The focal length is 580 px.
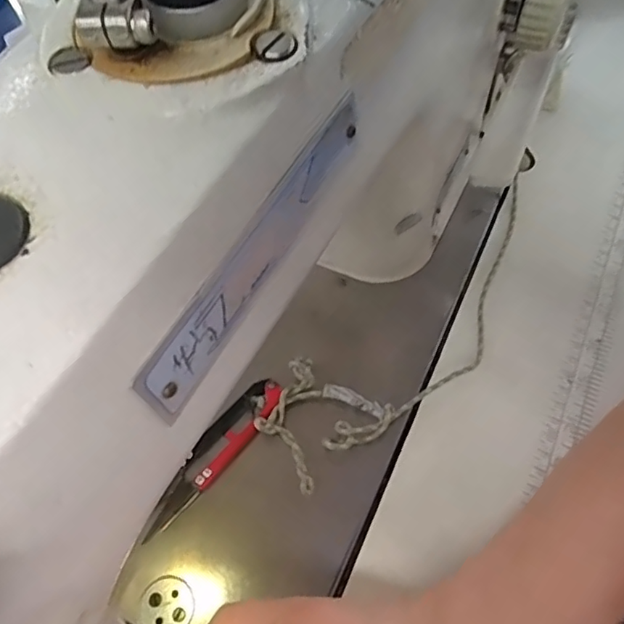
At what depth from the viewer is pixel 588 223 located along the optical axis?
1.278 ft

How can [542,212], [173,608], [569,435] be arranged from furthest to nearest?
[542,212], [569,435], [173,608]

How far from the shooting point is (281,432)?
31.7cm

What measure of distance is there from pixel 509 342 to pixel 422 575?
14.1cm

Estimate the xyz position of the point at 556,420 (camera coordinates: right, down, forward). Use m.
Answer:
(0.135, 0.060, 0.318)

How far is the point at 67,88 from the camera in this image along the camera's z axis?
5.43 inches

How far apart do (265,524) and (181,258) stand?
207mm

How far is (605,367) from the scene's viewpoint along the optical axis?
1.086 ft

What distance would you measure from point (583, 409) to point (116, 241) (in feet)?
0.930

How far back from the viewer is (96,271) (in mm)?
118

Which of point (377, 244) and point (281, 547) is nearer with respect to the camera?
point (281, 547)

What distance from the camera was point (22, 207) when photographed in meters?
0.122

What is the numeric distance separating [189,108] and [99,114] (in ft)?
0.069

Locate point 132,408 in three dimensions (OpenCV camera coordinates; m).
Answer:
(-0.040, 0.021, 0.127)

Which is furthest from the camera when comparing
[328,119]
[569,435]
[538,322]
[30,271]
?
[538,322]

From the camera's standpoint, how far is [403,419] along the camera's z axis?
320 millimetres

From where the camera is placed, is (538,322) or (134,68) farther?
(538,322)

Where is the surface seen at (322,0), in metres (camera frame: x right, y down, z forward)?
(0.003, -0.084, 0.156)

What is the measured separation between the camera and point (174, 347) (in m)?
0.134

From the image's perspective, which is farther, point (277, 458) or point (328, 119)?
point (277, 458)

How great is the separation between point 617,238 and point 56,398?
0.368 metres

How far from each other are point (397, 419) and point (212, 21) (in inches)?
9.15

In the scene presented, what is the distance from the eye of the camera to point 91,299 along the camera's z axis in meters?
0.116
